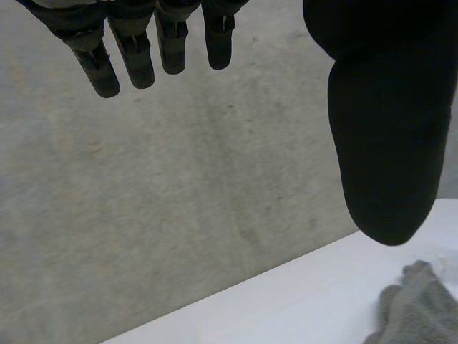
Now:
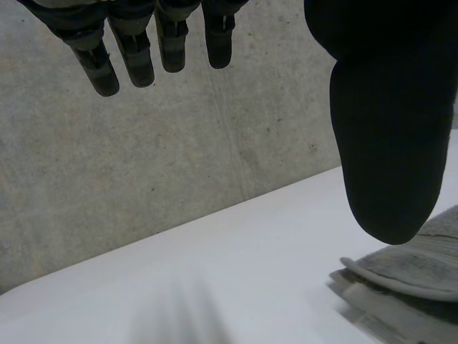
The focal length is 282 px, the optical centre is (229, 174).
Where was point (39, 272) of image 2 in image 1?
out of view
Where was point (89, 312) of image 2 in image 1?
out of view
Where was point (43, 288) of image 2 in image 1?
out of view
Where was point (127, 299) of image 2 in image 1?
out of view
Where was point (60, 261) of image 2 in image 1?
out of view
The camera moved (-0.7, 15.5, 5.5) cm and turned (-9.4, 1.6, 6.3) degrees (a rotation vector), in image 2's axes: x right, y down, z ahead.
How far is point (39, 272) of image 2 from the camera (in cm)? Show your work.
Match in image 1: out of view, so can't triangulate
Depth by eye: about 57.6 cm
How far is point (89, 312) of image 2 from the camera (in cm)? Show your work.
Match in image 1: out of view, so can't triangulate
Depth by eye: about 38.9 cm
